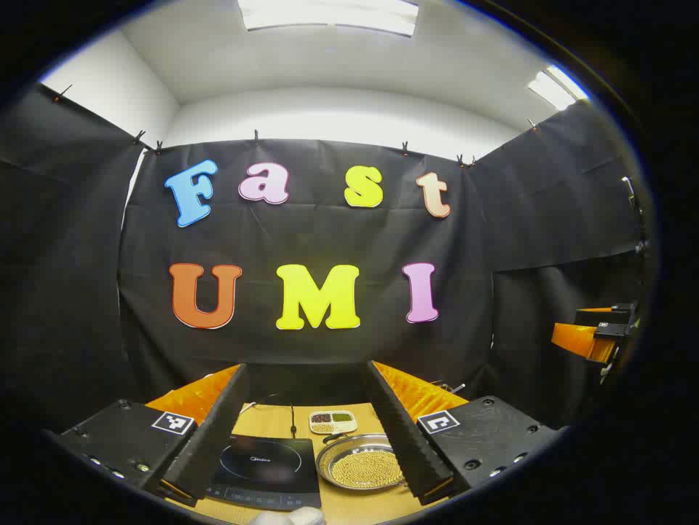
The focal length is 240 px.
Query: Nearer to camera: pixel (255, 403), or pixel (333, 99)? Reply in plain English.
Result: Pixel (255, 403) is nearer the lens.
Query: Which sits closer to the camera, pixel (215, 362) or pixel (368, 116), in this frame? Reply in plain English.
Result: Pixel (215, 362) is closer.
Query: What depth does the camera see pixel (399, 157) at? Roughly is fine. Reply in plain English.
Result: 1084 mm, roughly.
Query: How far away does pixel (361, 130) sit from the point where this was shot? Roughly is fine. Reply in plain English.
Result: Approximately 1336 mm.
